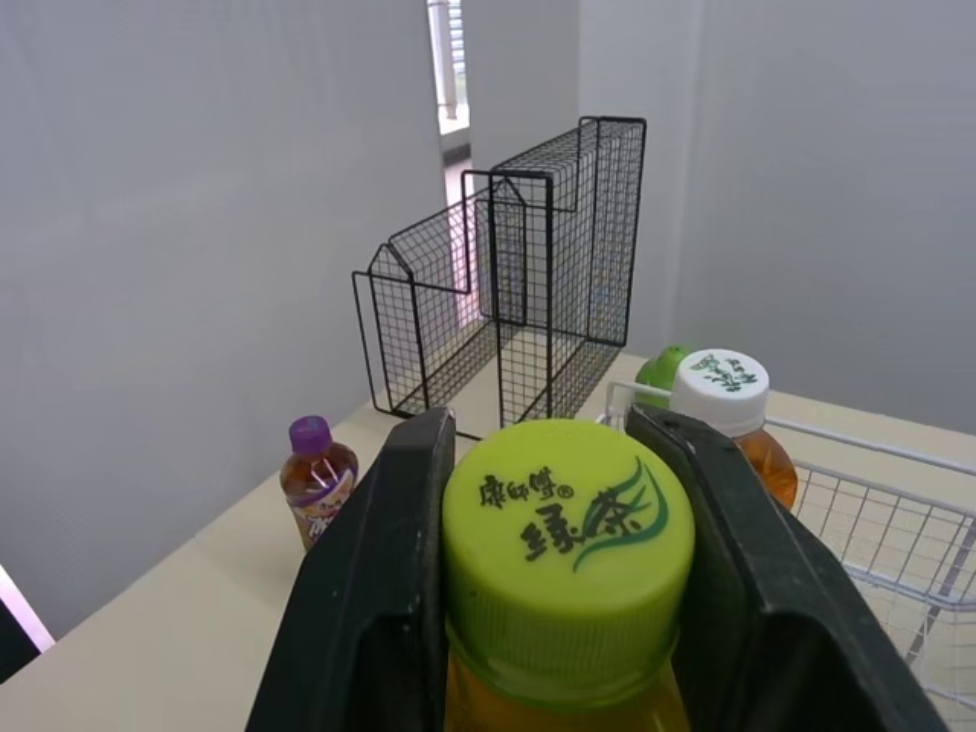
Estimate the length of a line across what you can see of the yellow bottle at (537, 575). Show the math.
Actual span: about 2.6 cm
Opposite edges: (446, 575), (687, 575)
Apparent span = 687 - 446 = 241 px
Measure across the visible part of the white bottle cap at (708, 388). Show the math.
Actual span: about 3.0 cm
Opposite edges: (674, 380), (766, 403)
Apparent span = sqrt((766 - 674)^2 + (403 - 380)^2) = 95 px
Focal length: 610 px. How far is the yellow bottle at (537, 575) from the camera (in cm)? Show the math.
Depth = focal length * actual span / apparent span = 610 * 2.6 / 241 = 6.6 cm
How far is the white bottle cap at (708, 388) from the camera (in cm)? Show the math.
Depth = focal length * actual span / apparent span = 610 * 3.0 / 95 = 19.3 cm
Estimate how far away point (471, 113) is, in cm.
92.7
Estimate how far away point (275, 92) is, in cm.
70.7
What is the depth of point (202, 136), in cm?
64.7
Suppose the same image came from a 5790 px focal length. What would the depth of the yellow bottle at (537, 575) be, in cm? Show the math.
Depth = focal length * actual span / apparent span = 5790 * 2.6 / 241 = 62.5 cm
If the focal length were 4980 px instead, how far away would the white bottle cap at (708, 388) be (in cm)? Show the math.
Depth = focal length * actual span / apparent span = 4980 * 3.0 / 95 = 157.3 cm
